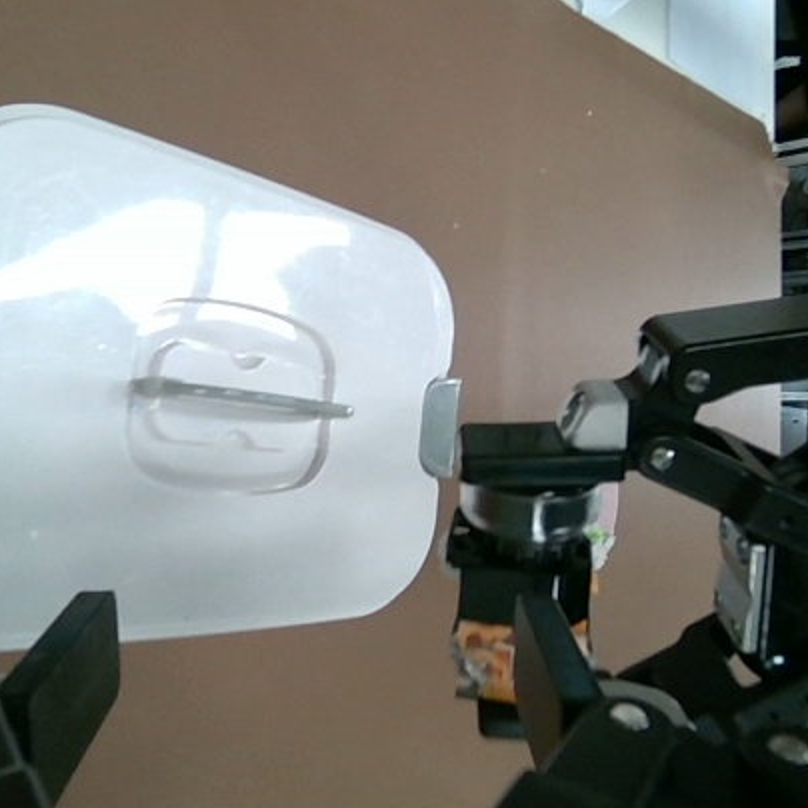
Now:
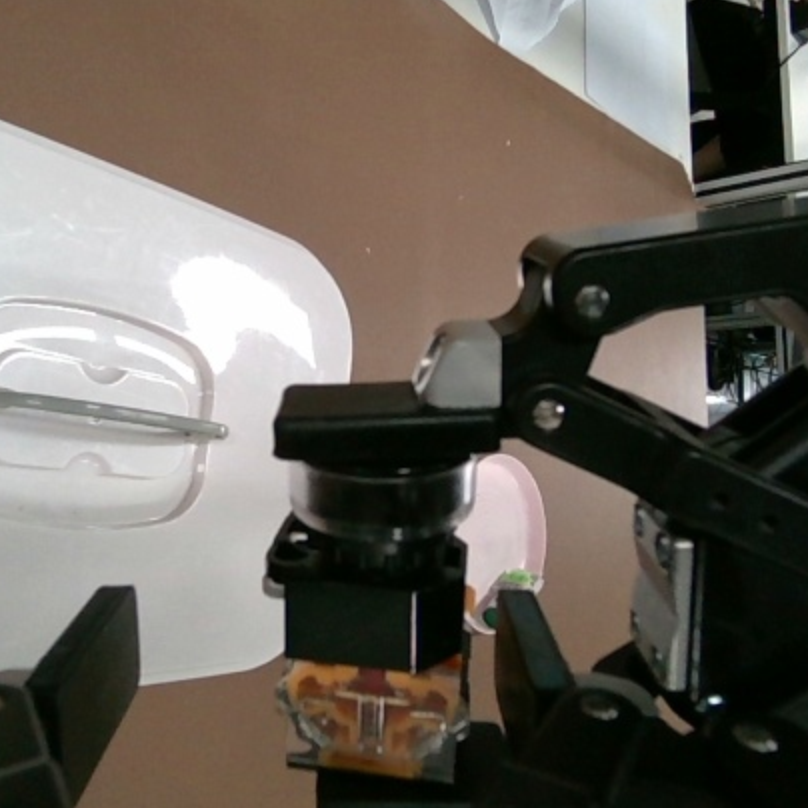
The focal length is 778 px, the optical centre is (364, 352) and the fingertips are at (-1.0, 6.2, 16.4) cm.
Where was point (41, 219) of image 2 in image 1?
[195, 227]
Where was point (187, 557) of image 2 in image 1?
[315, 518]
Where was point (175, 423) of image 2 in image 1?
[306, 405]
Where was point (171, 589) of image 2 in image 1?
[301, 546]
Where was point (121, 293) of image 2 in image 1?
[260, 289]
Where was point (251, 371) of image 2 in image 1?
[366, 354]
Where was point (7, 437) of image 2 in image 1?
[172, 417]
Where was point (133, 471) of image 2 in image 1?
[270, 444]
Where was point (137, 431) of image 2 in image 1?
[274, 411]
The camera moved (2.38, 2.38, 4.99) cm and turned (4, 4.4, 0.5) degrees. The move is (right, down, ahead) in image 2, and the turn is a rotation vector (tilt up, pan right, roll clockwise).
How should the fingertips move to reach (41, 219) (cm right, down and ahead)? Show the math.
Match in image 1: (195, 227)
Lens distortion: small
Without the rotation = (195, 227) rotated by (-4, -4.4, -0.5) degrees = (132, 282)
Shift in x = 132 - 41 = 91 px
Pixels from centre = 132 - 364 = -232 px
Depth = (focal length * move right - pixels from centre * move ahead) / shift = (778 * 2.38 - (-232) * 4.99) / 91 = (1851.64 - (-1157.68)) / 91 = 3009.32 / 91 = 33.1 cm
Right of the camera = (x - centre x) * depth / focal length = (41 - 364) * 33.1 / 778 = -13.7 cm
Down from the camera = (y - centre y) * depth / focal length = (219 - 352) * 33.1 / 778 = -5.7 cm
Offset = (right, down, depth) - fingertips = (-13.7, -5.7, 33.1) - (-1.0, 6.2, 16.4) = (-12.7, -11.9, 16.7) cm
Between the fingers? no
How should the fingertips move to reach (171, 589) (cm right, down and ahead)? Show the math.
Match in image 1: (301, 546)
Lens distortion: small
Without the rotation = (301, 546) rotated by (-4, -4.4, -0.5) degrees = (240, 608)
Shift in x = 240 - 171 = 69 px
Pixels from centre = 240 - 364 = -124 px
Depth = (focal length * move right - pixels from centre * move ahead) / shift = (778 * 2.38 - (-124) * 4.99) / 69 = (1851.64 - (-618.76)) / 69 = 2470.4 / 69 = 35.8 cm
Right of the camera = (x - centre x) * depth / focal length = (171 - 364) * 35.8 / 778 = -8.9 cm
Down from the camera = (y - centre y) * depth / focal length = (589 - 352) * 35.8 / 778 = 10.9 cm
Offset = (right, down, depth) - fingertips = (-8.9, 10.9, 35.8) - (-1.0, 6.2, 16.4) = (-7.9, 4.7, 19.4) cm
Between the fingers? no
